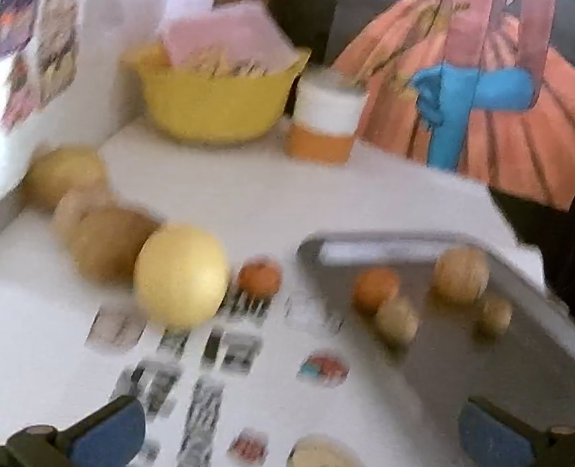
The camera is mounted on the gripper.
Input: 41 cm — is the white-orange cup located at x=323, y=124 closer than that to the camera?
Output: no
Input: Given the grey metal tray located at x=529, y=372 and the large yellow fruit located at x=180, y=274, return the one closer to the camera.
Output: the large yellow fruit
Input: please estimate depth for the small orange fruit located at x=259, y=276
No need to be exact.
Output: 32 cm
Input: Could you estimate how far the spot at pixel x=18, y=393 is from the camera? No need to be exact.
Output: 22 cm
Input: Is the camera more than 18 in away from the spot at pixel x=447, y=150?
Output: yes
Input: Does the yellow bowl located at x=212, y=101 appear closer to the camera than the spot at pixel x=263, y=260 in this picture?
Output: no
